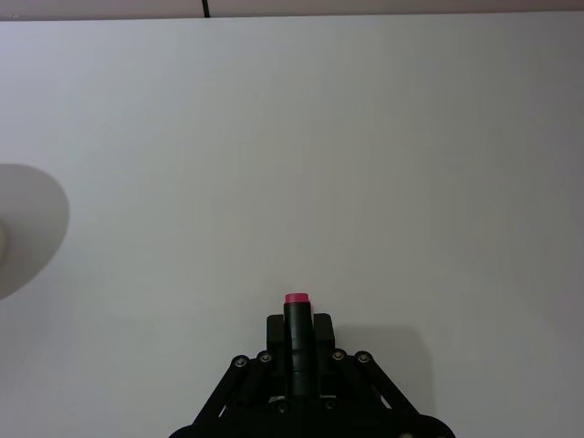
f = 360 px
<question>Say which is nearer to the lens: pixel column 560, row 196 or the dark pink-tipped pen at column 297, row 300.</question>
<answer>dark pink-tipped pen at column 297, row 300</answer>
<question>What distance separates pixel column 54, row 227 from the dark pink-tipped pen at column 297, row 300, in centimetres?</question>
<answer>15.8</answer>
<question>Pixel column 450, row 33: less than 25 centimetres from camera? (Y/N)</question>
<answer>N</answer>
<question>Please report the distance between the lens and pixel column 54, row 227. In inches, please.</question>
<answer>8.4</answer>
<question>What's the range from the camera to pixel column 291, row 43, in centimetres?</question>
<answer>30.2</answer>
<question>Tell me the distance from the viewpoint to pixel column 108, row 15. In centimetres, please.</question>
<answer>29.6</answer>
